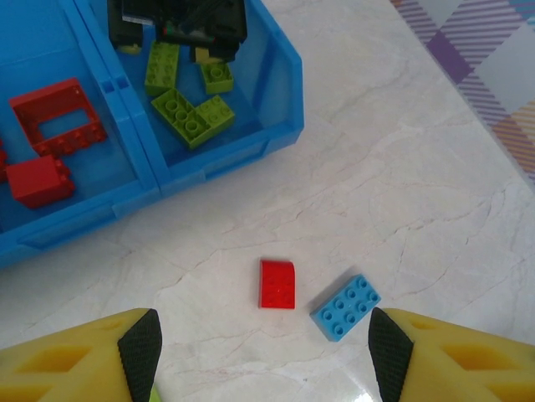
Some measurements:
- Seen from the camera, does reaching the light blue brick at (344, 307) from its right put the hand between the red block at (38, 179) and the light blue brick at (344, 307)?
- no
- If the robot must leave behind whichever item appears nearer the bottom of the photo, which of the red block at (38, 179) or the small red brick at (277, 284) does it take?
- the red block
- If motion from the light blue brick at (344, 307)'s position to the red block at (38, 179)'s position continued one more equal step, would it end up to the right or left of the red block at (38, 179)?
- left
